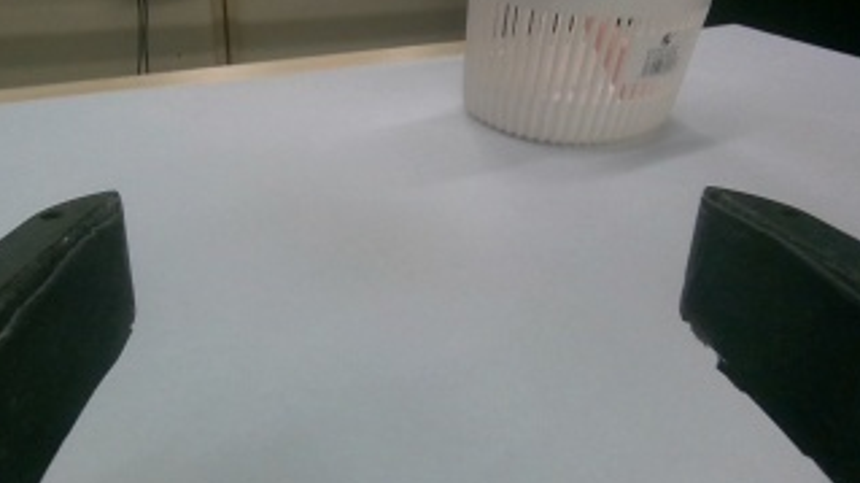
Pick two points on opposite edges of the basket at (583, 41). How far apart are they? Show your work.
True size ~ 13.2 cm
Opposite edges: (467, 45), (691, 45)
Size in pixels = 691 - 467 = 224 px
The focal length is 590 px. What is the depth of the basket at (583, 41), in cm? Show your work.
Distance = focal length * true size / size in pixels = 590 * 13.2 / 224 = 34.8 cm
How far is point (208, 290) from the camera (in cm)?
24.1
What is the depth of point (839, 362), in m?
0.066
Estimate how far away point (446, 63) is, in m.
0.500
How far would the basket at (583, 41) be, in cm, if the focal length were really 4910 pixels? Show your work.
Distance = focal length * true size / size in pixels = 4910 * 13.2 / 224 = 289.3 cm
